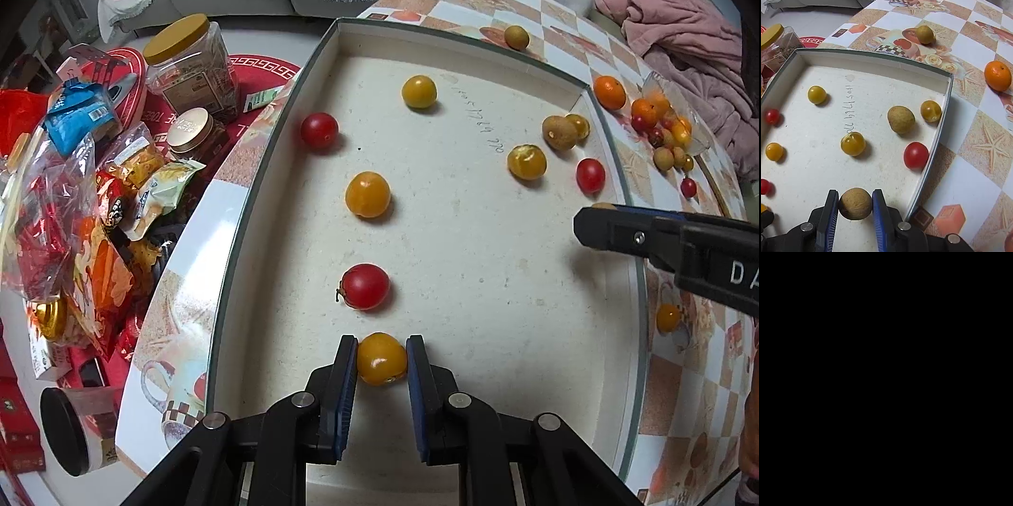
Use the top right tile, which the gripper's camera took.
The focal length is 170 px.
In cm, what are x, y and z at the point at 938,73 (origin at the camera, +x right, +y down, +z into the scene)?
(5.5, -5.6, 16.3)

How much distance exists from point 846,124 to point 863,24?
0.658 feet

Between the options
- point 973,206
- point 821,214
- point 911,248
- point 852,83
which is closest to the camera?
point 911,248

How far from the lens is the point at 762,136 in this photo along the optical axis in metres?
0.180

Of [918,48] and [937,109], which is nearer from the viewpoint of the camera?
[937,109]

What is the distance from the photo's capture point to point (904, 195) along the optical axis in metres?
0.143

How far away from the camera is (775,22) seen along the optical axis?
158.0 centimetres

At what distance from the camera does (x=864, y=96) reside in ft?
0.618

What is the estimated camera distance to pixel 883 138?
16.6 cm

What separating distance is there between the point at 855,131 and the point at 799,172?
7.6 centimetres

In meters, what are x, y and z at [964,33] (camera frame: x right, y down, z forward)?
(0.137, -0.159, 0.230)

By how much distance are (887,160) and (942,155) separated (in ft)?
0.181

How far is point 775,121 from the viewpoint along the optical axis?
180mm

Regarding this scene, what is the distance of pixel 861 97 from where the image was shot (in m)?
0.188

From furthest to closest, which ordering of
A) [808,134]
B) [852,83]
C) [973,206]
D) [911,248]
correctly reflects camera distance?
[852,83], [808,134], [973,206], [911,248]

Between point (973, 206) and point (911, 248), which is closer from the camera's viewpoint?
point (911, 248)

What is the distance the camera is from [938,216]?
136 mm

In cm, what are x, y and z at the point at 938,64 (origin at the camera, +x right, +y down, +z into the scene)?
(7.1, -8.3, 20.5)

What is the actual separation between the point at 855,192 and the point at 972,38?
0.927 feet

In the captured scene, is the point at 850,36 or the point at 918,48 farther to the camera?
the point at 850,36

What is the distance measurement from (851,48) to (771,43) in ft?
0.999

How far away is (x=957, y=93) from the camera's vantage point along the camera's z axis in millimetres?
185

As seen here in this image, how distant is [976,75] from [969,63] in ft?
0.075
